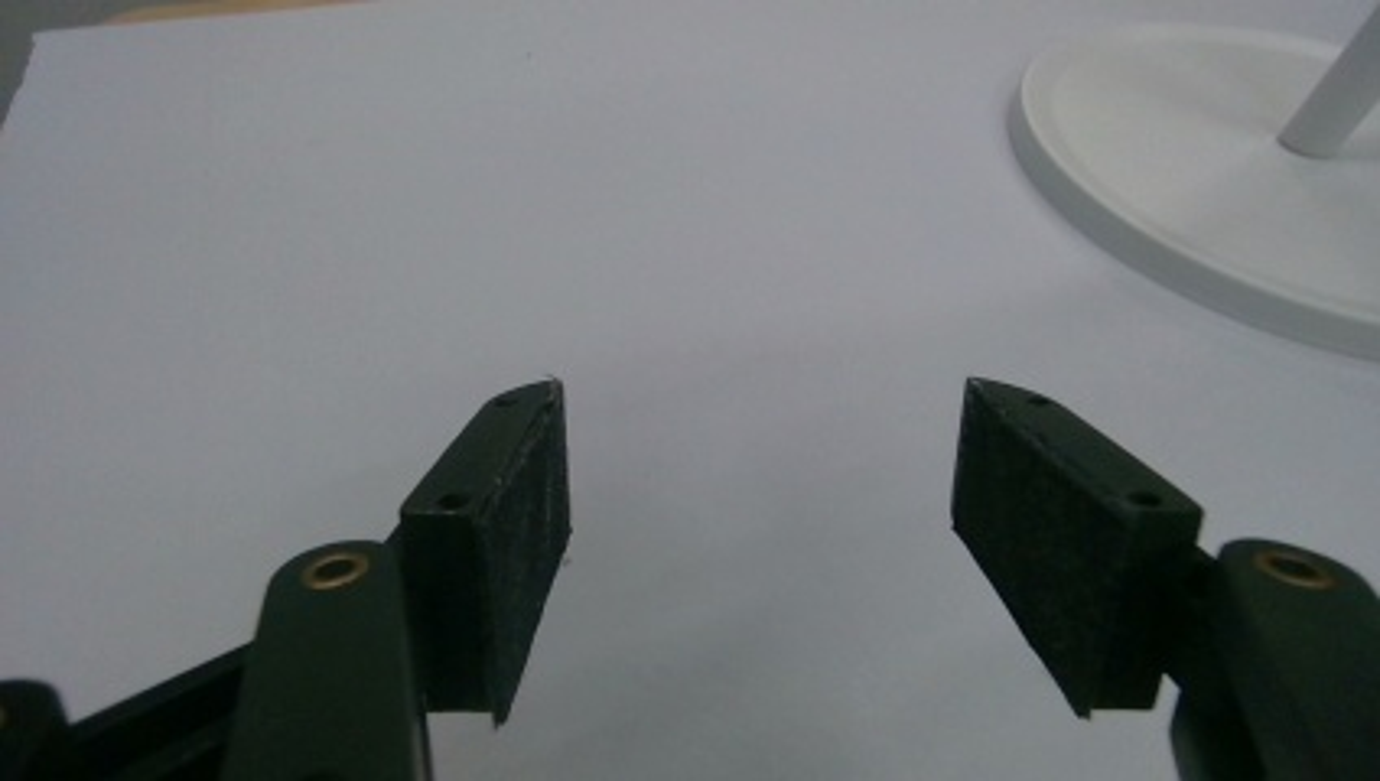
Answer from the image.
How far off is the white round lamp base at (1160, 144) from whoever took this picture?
About 258 mm

